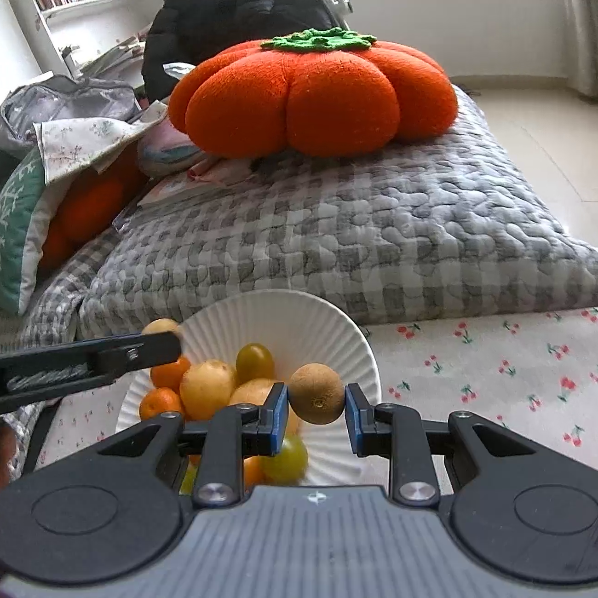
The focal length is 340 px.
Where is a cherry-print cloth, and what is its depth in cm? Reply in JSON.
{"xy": [549, 368], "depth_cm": 19.8}
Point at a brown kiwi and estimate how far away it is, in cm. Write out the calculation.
Pixel: (317, 399)
Endpoints: (316, 363), (316, 424)
Apparent size = 424 − 363 = 61 px
True size ≈ 2.6 cm
Distance from the camera = focal length × true size ÷ apparent size = 340 × 2.6 ÷ 61 = 14.5 cm
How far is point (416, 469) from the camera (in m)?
0.064
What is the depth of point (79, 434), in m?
0.303
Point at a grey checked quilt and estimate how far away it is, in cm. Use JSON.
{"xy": [365, 239], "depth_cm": 25.9}
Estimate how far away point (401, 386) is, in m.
0.230
